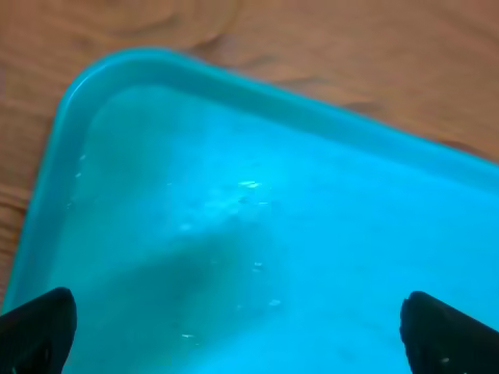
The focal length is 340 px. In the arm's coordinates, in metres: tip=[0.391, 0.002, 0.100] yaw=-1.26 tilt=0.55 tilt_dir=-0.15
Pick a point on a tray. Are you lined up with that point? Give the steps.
Tray: pixel (245, 217)
Where the gripper would land: (191, 251)
Gap right in the image ≈ 0.032 m
Gap up in the image ≈ 0.019 m
Image right, in the arm's axes = (cos(yaw), sin(yaw)) = (cos(-1.26), sin(-1.26)) = (0.306, -0.952)
Image up, in the arm's axes = (-sin(yaw), cos(yaw)) = (0.952, 0.306)
Move = gap right × image right + gap up × image up = 0.032 × (0.306, -0.952) + 0.019 × (0.952, 0.306) = (0.028, -0.025) m
New position = tip + move = (0.391, 0.002) + (0.028, -0.025) = (0.419, -0.023) m
Length of the move = √(0.028² + (-0.025)²) = 0.038 m
Lined up (within 0.02 m)? 0.038 ≥ 0.02, so no
